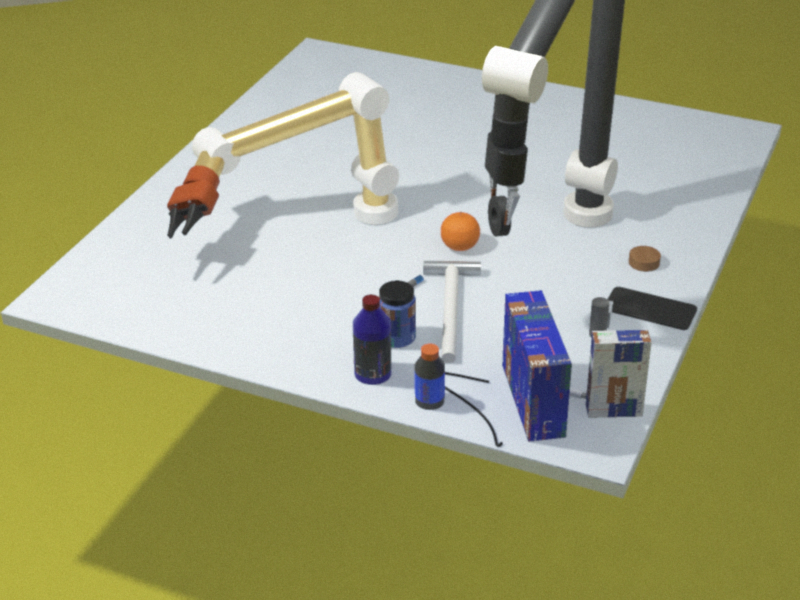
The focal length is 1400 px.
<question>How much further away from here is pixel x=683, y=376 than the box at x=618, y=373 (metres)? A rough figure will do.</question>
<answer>My estimate is 1.3 m.</answer>
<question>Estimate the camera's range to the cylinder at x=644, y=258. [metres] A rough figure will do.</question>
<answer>2.7 m from the camera.</answer>
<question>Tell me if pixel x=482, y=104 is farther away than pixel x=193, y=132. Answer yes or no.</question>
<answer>No.</answer>
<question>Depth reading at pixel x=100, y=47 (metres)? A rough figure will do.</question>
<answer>The camera is 5.1 m from pixel x=100, y=47.</answer>
